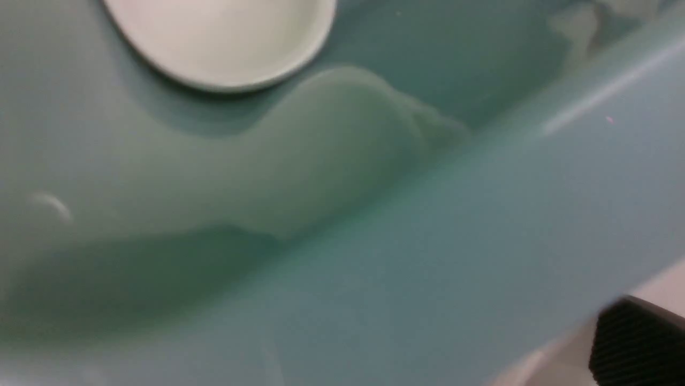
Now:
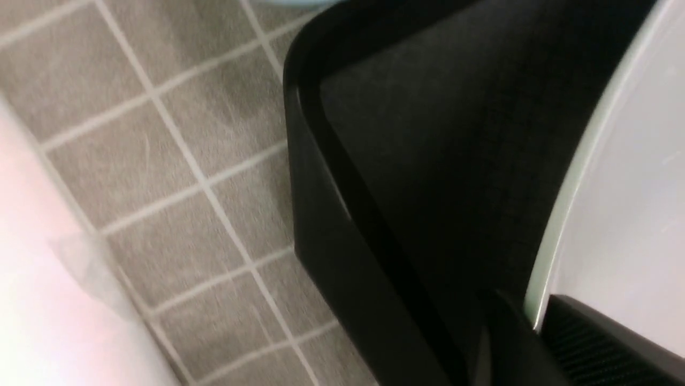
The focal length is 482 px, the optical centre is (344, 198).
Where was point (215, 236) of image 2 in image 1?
out of view
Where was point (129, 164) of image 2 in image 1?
out of view
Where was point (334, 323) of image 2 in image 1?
out of view
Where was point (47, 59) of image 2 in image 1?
out of view
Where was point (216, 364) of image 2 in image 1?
out of view
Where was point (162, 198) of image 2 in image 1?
out of view
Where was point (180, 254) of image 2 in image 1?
out of view
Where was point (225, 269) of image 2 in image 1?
out of view
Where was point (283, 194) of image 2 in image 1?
out of view
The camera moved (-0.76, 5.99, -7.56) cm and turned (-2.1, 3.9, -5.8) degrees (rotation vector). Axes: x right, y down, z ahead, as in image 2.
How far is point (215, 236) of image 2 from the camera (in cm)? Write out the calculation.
Same point in image 1: out of view, so can't triangulate
Depth by eye ~ 19.5 cm
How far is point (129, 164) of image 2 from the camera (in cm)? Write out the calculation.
Same point in image 1: out of view, so can't triangulate
Depth by eye ~ 18.5 cm
